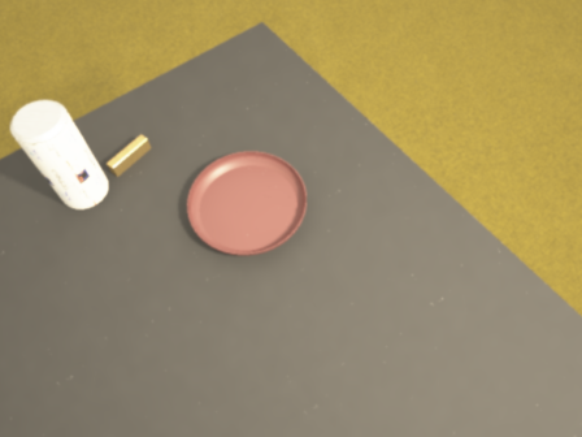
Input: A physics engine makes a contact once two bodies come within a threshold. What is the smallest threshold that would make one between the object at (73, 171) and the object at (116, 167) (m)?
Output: 0.009 m
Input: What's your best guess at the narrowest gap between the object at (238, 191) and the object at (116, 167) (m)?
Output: 0.084 m
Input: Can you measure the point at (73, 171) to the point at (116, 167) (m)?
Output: 0.073 m
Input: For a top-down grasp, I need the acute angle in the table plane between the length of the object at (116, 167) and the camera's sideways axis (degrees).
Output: 51°
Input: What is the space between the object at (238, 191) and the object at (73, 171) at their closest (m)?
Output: 0.100 m
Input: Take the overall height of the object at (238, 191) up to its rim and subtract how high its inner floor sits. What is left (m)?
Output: 0.014 m
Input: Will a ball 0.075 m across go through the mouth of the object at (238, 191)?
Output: Yes
